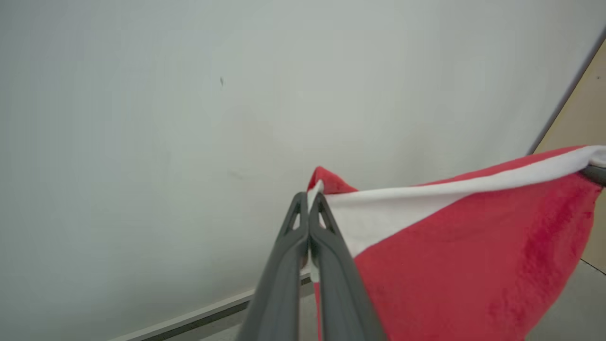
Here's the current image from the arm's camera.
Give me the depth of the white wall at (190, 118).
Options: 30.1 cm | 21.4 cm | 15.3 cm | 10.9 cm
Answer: 30.1 cm
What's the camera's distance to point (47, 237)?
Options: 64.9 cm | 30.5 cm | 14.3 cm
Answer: 30.5 cm
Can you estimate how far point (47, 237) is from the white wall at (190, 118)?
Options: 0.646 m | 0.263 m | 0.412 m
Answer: 0.263 m
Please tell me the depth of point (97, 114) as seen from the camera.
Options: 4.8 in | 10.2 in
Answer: 10.2 in
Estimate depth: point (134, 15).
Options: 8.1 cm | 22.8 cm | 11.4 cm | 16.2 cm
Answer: 22.8 cm
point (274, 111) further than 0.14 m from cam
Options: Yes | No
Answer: Yes
